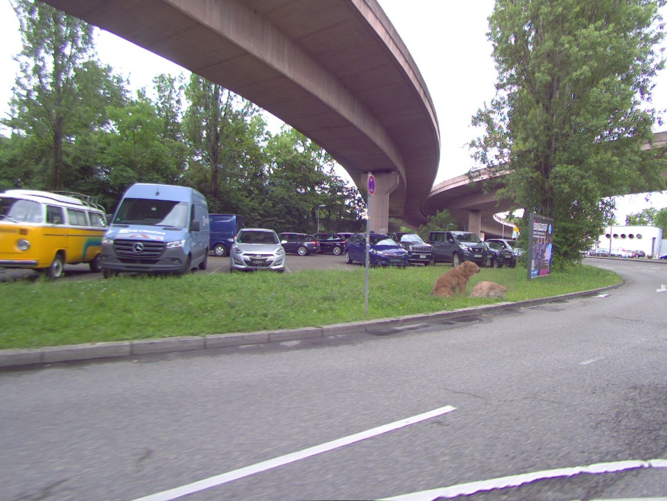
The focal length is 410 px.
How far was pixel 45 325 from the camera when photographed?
6232 mm

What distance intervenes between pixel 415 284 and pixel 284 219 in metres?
30.2

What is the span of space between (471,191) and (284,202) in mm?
37257

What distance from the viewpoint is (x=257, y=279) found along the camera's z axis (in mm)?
9954

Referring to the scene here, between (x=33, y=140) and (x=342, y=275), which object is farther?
(x=33, y=140)

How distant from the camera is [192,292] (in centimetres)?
840

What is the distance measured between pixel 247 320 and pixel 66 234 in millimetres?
6093

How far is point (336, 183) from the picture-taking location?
164 ft

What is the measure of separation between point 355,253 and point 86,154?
20575 millimetres

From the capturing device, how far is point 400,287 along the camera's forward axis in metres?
11.4

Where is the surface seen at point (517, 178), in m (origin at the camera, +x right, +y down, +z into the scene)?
(9.89, -3.70, 21.66)

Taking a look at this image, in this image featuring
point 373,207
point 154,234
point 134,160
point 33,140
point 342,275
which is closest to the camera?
point 154,234

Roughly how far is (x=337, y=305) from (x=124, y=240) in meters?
5.20

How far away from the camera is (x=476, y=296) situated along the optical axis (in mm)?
11501

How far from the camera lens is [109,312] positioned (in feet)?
22.9

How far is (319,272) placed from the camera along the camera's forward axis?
12.0 m

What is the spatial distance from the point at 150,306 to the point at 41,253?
3.65 metres

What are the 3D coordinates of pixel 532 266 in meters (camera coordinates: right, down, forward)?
(9.04, 0.70, 18.27)

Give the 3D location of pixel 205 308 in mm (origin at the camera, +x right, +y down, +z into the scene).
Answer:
(-2351, 1031, 7661)

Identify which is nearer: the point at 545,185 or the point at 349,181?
the point at 545,185

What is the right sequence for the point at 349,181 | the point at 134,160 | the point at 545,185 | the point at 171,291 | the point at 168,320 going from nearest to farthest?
the point at 168,320 < the point at 171,291 < the point at 545,185 < the point at 134,160 < the point at 349,181

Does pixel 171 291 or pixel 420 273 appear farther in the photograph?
pixel 420 273

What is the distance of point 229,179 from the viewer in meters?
35.2
